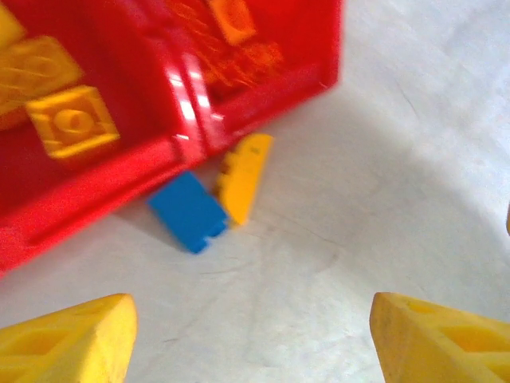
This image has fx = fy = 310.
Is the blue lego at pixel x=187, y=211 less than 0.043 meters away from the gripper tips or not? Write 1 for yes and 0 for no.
0

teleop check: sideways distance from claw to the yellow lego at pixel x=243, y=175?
0.005 meters left

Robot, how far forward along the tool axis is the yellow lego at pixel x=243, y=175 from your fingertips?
0.114 meters

